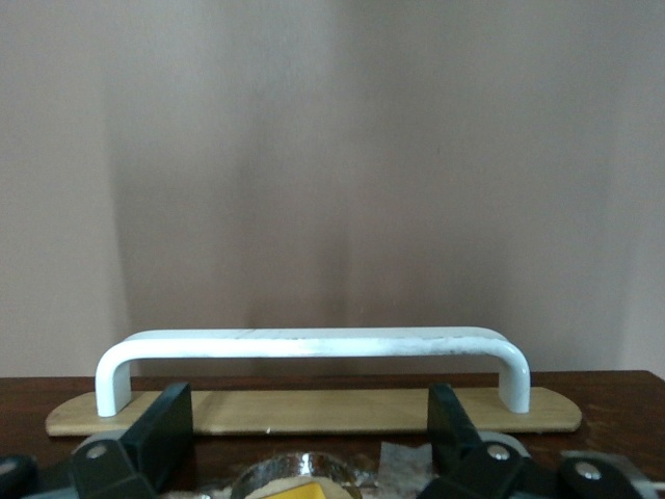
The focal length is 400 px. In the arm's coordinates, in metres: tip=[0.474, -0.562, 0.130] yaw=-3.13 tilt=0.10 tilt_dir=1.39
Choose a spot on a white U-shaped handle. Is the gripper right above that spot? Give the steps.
White U-shaped handle: at (322, 342)
Spot straight below the gripper: (325, 301)
Error right in the image ≈ 0.005 m
Error up in the image ≈ 0.022 m, ignoring height (the point only appears below the landing spot because of the viewpoint)
Image right, in the arm's axes = (cos(yaw), sin(yaw)) = (cos(-3.13), sin(-3.13)) = (-1.000, -0.012)
Image up, in the arm's axes = (-sin(yaw), cos(yaw)) = (0.012, -1.000)
Move = error right × image right + error up × image up = 0.005 × (-1.000, -0.012) + 0.022 × (0.012, -1.000) = (-0.005, -0.022) m
New position = tip + move = (0.474, -0.562) + (-0.005, -0.022) = (0.469, -0.584) m
Length of the move = √((-0.005)² + (-0.022)²) = 0.023 m
Lined up (within 0.02 m)? 0.023 ≥ 0.02, so no
